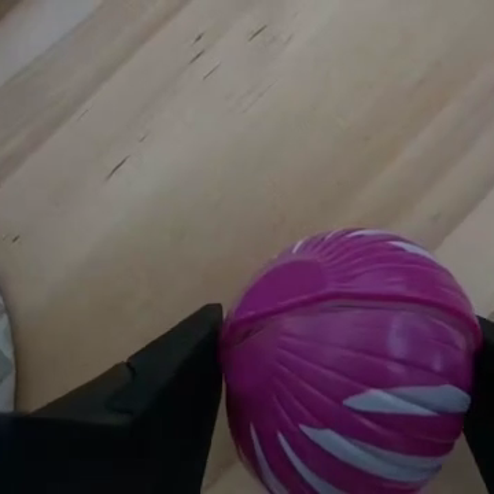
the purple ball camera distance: 78 millimetres
